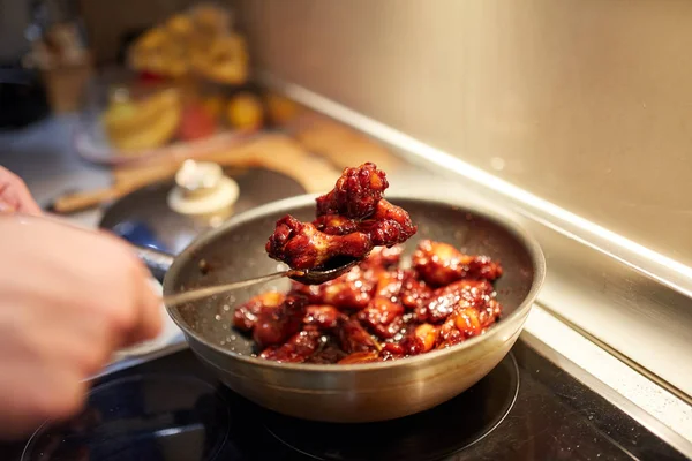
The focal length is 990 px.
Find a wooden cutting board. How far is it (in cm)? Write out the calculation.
Position in the image: (275, 152)
Endpoints: (53, 204), (382, 145)
Apparent size = sqrt((382 - 53)**2 + (204 - 145)**2) = 334 px
Real size ~ 40.8 cm
Depth = focal length * real size / apparent size = 990 * 40.8 / 334 = 120.9 cm
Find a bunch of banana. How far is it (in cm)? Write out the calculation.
Position in the image: (143, 120)
Endpoints: (106, 130), (181, 110)
Apparent size = sqrt((181 - 106)**2 + (130 - 110)**2) = 78 px
Real size ~ 10.1 cm
Depth = focal length * real size / apparent size = 990 * 10.1 / 78 = 128.2 cm
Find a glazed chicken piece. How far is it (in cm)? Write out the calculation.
Position in the image: (343, 224)
Endpoints: (269, 256), (390, 203)
Apparent size = sqrt((390 - 269)**2 + (256 - 203)**2) = 132 px
Real size ~ 10.2 cm
Depth = focal length * real size / apparent size = 990 * 10.2 / 132 = 76.5 cm
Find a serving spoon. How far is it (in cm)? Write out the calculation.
Position in the image: (293, 273)
Endpoints: (164, 301), (358, 262)
Apparent size = sqrt((358 - 164)**2 + (301 - 262)**2) = 198 px
Real size ~ 15.2 cm
Depth = focal length * real size / apparent size = 990 * 15.2 / 198 = 76.0 cm
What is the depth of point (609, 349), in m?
0.81
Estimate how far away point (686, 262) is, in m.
0.77
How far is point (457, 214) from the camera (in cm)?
86.3
